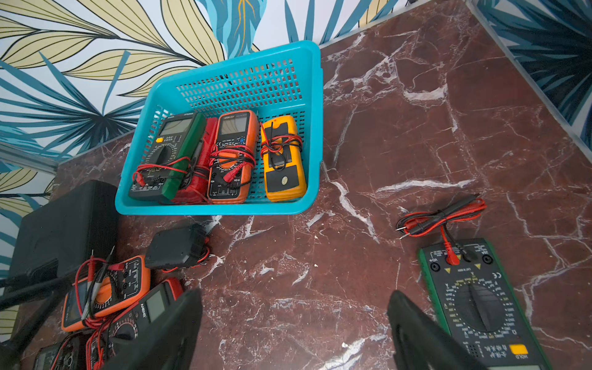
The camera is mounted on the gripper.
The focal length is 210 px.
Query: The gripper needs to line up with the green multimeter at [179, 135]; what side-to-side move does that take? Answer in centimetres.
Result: Estimate: 20.4 centimetres left.
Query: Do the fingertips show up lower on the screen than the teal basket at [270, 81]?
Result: Yes.
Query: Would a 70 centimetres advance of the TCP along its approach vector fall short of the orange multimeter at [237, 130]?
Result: No
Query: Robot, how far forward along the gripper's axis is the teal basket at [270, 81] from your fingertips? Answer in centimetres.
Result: 36.7 centimetres.
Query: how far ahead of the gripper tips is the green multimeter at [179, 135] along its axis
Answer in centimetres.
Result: 30.7 centimetres in the pointing direction.
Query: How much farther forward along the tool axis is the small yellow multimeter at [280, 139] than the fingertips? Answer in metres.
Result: Around 0.295 metres forward.
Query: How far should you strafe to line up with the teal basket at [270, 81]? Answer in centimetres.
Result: From here, 4.3 centimetres left.
